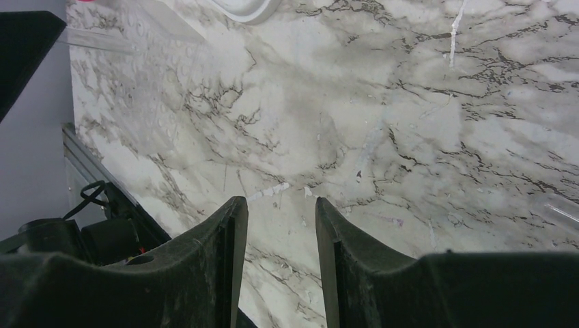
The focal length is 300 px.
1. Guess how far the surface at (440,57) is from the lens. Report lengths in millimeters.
Its depth is about 154 millimeters.
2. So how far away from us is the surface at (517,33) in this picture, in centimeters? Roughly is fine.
Approximately 13 centimeters.
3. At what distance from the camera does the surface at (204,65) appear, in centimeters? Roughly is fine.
The depth is 27 centimeters.
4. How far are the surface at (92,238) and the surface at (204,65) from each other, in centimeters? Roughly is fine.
28 centimeters
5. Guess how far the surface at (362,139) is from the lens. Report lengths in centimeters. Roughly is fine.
19 centimeters.
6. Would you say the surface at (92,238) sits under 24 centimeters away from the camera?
No.
